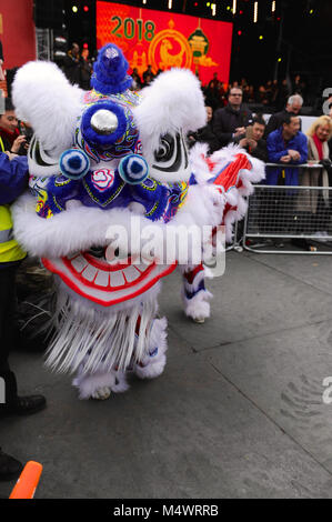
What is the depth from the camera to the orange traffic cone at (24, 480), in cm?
90.5
